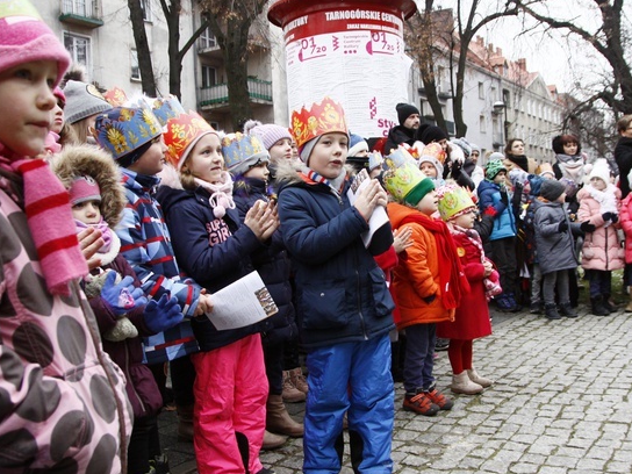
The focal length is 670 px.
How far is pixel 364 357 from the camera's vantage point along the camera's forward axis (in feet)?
12.3

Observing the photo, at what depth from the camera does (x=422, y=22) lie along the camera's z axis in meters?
16.5

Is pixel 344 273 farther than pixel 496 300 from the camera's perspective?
No

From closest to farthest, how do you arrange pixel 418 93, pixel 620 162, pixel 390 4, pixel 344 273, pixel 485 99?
pixel 344 273
pixel 390 4
pixel 620 162
pixel 418 93
pixel 485 99

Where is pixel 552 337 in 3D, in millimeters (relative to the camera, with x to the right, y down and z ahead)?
(2705, 1150, 7561)

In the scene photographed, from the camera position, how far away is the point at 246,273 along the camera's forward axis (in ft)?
13.3

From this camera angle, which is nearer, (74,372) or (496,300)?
(74,372)

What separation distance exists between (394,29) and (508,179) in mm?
3956

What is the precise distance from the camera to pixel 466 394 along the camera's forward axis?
5.44 metres

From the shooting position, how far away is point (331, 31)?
6196 mm

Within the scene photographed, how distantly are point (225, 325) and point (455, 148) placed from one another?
5.44 m

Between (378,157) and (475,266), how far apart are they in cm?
132

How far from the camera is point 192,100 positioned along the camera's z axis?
103ft

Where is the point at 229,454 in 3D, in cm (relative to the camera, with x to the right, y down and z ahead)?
(-47, 119, 368)

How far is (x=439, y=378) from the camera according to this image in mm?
6036

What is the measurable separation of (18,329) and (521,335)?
697 cm

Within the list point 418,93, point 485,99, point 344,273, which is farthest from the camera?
point 485,99

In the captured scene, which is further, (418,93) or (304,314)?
(418,93)

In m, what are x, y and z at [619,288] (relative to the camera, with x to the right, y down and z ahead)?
(4.89, 0.83, 10.60)

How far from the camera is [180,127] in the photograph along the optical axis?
3962 mm

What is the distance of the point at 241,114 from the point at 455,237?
6828 mm

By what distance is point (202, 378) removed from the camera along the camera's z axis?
12.2 feet

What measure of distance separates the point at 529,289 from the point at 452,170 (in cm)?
242
